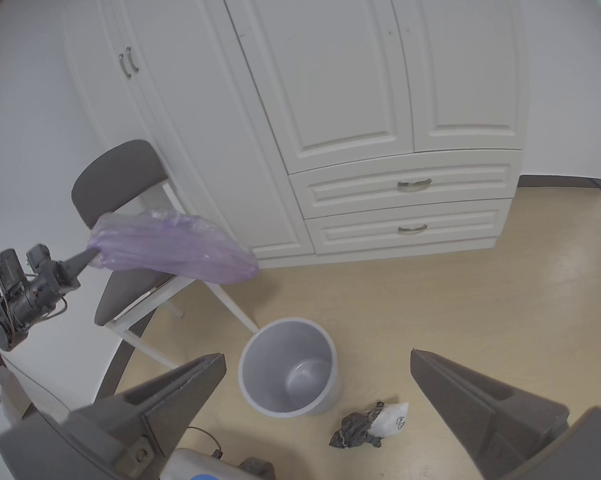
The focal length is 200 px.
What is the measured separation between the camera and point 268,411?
309mm

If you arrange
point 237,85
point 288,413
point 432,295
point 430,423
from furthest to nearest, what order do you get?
point 432,295 > point 237,85 > point 430,423 > point 288,413

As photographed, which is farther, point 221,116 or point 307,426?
point 221,116

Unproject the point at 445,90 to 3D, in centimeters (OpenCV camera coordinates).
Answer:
(37.1, -40.7, 38.5)

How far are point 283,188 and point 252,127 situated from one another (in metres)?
0.22

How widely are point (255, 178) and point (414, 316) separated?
28.42 inches

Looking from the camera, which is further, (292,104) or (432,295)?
(432,295)

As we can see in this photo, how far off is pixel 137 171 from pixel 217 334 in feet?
2.37

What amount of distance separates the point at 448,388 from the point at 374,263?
0.82m

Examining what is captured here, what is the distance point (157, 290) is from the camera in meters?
0.48

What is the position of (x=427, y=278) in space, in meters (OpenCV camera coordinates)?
(0.488, 0.145, 0.679)

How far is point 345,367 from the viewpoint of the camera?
1.764 feet

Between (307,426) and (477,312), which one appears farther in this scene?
(477,312)

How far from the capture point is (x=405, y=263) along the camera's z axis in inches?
30.38

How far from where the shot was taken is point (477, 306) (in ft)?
1.70

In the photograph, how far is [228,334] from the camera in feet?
2.52

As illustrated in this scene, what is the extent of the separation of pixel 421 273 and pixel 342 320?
366 mm

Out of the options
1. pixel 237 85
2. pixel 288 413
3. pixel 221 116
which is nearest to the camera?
pixel 288 413

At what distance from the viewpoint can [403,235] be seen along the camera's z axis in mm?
710

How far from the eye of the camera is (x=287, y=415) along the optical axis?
11.58 inches

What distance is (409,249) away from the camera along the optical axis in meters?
0.76

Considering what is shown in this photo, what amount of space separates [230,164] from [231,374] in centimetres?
74.7

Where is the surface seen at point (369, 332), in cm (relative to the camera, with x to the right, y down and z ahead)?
(22.8, 30.6, 60.3)
